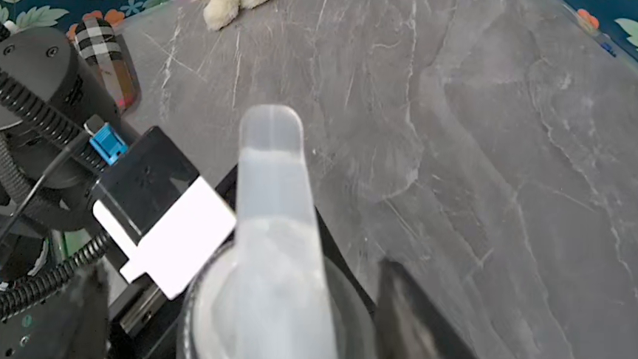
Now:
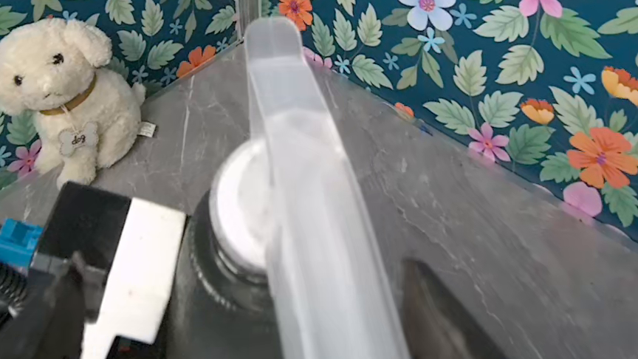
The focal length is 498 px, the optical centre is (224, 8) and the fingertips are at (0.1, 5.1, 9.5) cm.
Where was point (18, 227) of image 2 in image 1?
[113, 133]
